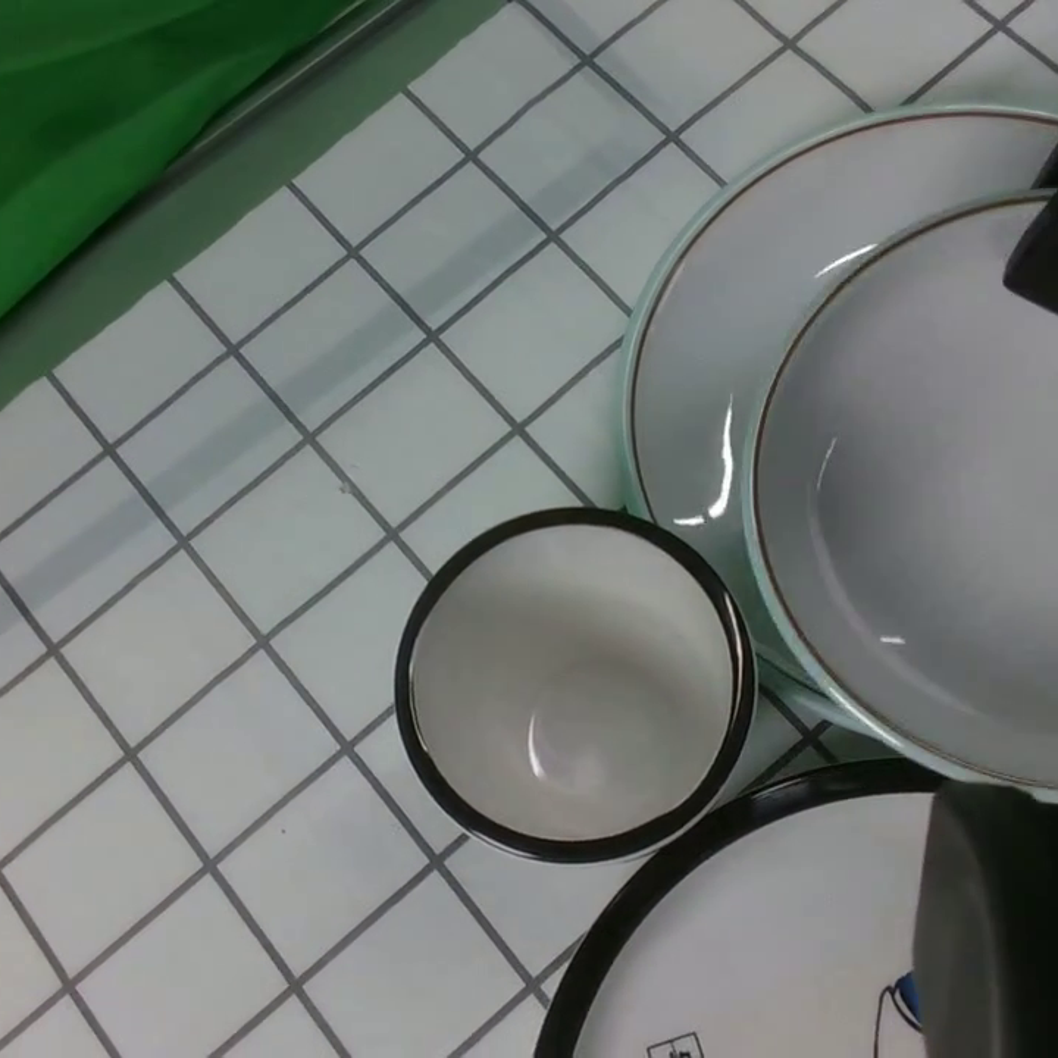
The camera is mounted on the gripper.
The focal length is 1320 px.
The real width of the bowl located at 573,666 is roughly 75mm.
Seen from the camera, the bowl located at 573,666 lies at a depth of 338mm.
